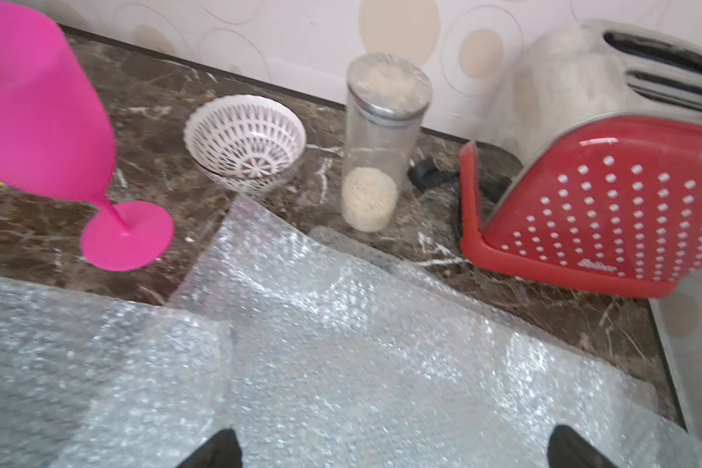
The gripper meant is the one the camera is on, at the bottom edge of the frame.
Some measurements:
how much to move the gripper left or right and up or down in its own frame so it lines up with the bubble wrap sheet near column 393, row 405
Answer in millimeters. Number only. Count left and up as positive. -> 1, -122
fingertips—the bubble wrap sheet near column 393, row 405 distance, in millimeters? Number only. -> 172
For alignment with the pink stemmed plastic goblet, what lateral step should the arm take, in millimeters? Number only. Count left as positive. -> 201
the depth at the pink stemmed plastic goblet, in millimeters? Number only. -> 171
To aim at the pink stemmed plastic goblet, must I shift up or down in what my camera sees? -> up
